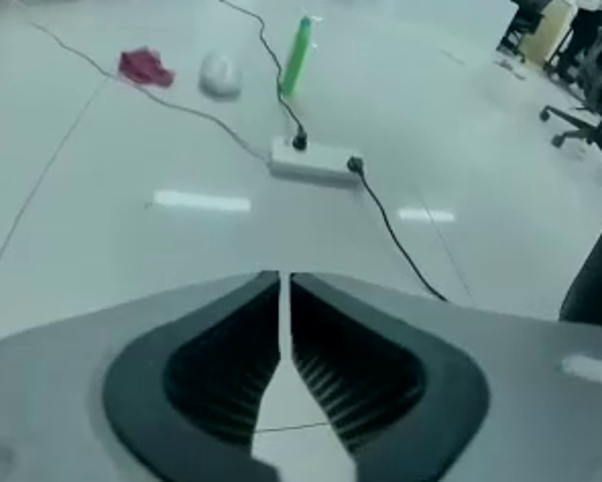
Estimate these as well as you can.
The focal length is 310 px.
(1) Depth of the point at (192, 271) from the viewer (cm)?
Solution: From the lens, the point at (192, 271) is about 45.3 cm away.
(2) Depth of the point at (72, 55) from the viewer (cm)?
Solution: From the lens, the point at (72, 55) is about 62.6 cm away.
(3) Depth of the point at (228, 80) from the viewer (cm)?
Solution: From the lens, the point at (228, 80) is about 69.9 cm away.
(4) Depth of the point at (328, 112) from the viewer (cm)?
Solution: From the lens, the point at (328, 112) is about 82.4 cm away.
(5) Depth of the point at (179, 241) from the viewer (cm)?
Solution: From the lens, the point at (179, 241) is about 47.2 cm away.
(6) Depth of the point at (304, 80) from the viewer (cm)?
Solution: From the lens, the point at (304, 80) is about 90.3 cm away.
